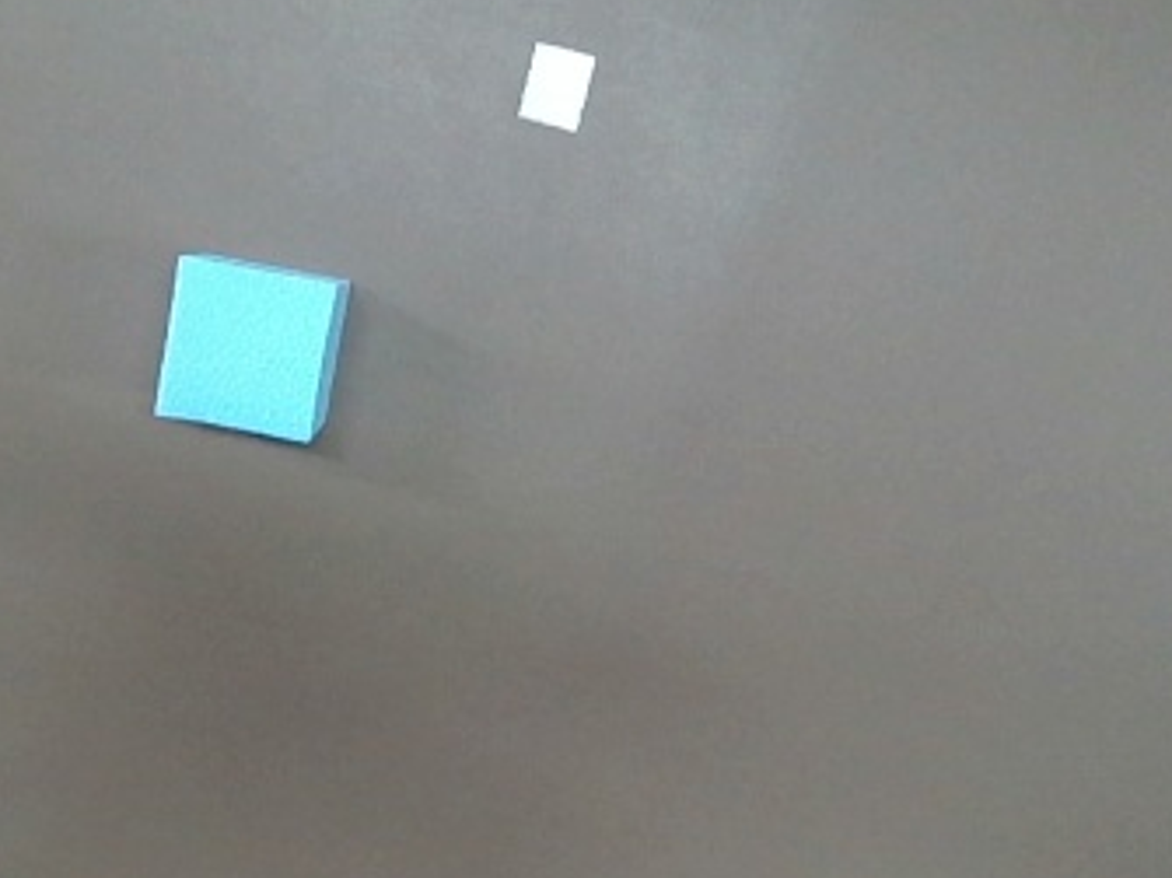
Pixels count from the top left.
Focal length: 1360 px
1. How far into the scene is the light blue block at 250,351, counting from the camera?
499 mm, roughly.
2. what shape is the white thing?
it's a small, flat-looking rectangle.
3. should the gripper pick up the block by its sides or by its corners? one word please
sides
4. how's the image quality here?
a bit soft and grainy
